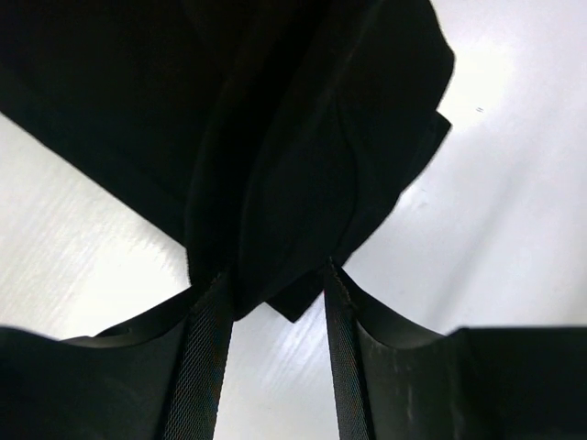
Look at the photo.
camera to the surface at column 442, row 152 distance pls About 9 inches.
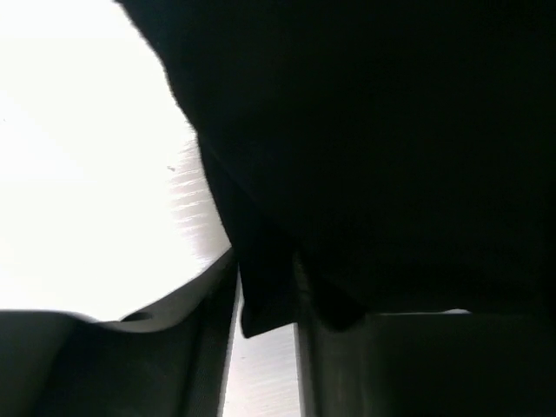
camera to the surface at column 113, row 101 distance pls About 5 inches.
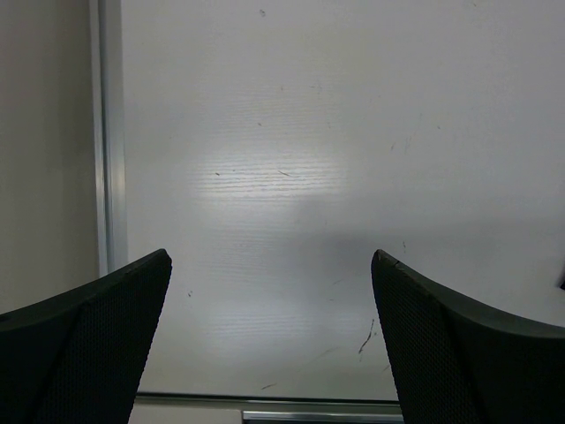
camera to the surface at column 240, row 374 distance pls About 15 inches.
